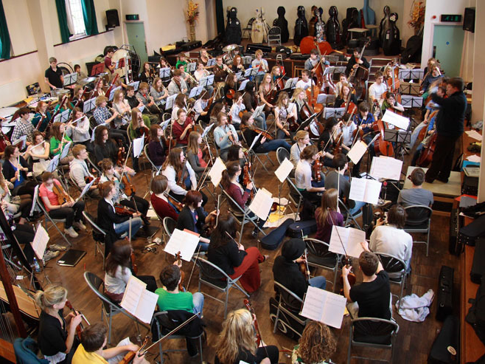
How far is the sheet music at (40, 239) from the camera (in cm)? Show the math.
Edges: (38, 223), (44, 260)
Actual size ≈ 38.5 cm
Size in pixels = √((44 - 38)² + (260 - 223)²) = 37 px
Focal length ≈ 440 px
Distance from the camera = focal length × actual size / size in pixels = 440 × 38.5 / 37 = 457.8 cm
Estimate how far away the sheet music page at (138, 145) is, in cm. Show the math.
Edges: (138, 137), (137, 158)
Actual size ≈ 31.9 cm
Size in pixels = √((138 - 137)² + (158 - 137)²) = 21 px
Distance from the camera = focal length × actual size / size in pixels = 440 × 31.9 / 21 = 668.4 cm
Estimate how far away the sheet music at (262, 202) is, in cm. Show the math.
Edges: (269, 191), (256, 216)
Actual size ≈ 32.5 cm
Size in pixels = √((269 - 256)² + (216 - 191)²) = 28 px
Distance from the camera = focal length × actual size / size in pixels = 440 × 32.5 / 28 = 510.7 cm
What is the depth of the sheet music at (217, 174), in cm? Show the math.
Edges: (218, 157), (215, 187)
Actual size ≈ 40.4 cm
Size in pixels = √((218 - 215)² + (187 - 157)²) = 30 px
Distance from the camera = focal length × actual size / size in pixels = 440 × 40.4 / 30 = 592.5 cm
